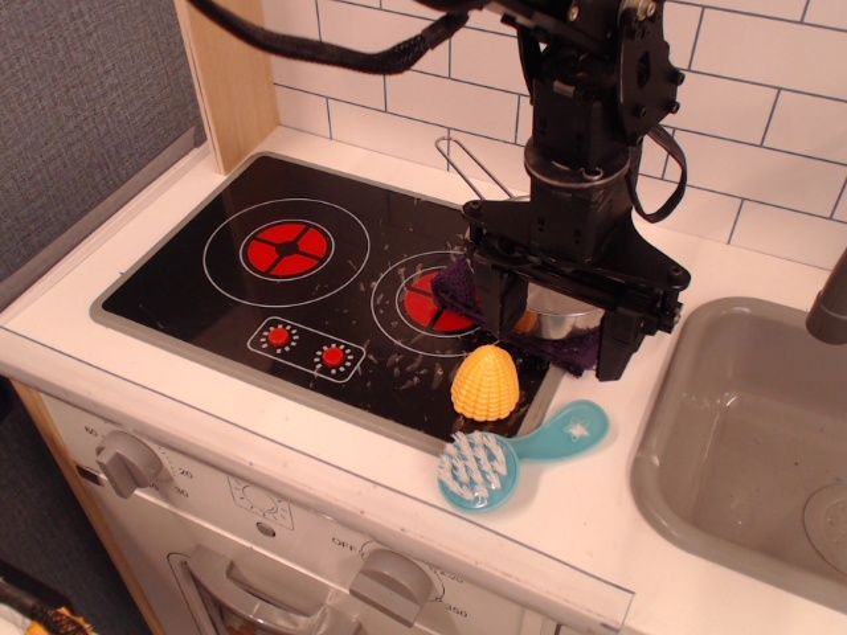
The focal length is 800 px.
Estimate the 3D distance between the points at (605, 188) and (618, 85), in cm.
4.4
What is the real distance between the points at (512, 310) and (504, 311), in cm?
1.0
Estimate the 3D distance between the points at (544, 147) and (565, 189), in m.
0.019
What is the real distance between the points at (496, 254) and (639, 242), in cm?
6.2
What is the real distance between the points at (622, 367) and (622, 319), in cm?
3.1
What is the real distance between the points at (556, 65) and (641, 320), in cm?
10.8
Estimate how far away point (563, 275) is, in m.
0.350
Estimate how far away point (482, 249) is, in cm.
36.0
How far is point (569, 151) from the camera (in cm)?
29.3
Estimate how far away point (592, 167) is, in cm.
29.2
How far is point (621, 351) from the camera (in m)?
0.343
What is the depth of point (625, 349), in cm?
34.1
